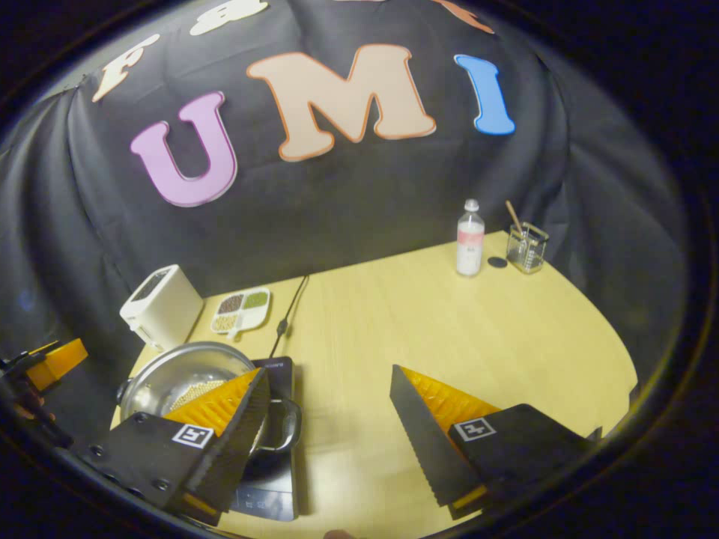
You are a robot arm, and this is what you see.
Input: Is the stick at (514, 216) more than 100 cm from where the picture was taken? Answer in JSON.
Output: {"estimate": false}
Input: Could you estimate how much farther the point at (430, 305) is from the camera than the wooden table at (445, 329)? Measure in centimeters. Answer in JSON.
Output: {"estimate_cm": 6}
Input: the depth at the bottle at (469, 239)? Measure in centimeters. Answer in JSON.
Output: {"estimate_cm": 48}
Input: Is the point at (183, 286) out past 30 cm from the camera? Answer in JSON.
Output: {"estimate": true}
